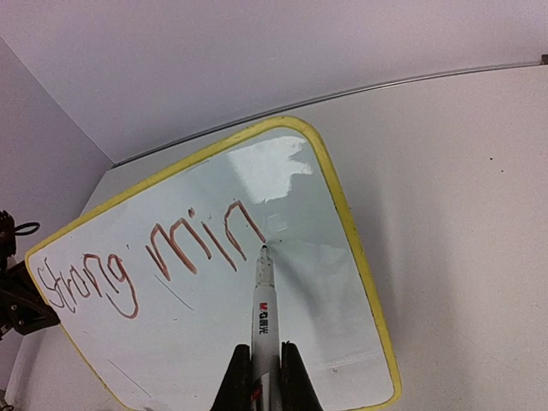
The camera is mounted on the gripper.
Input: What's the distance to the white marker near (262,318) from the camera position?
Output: 4.3 inches.
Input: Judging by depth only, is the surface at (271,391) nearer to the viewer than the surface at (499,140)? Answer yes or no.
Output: Yes.
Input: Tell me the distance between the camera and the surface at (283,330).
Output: 6.8 inches.
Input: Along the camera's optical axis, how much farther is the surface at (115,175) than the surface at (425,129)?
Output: 15.5 inches.
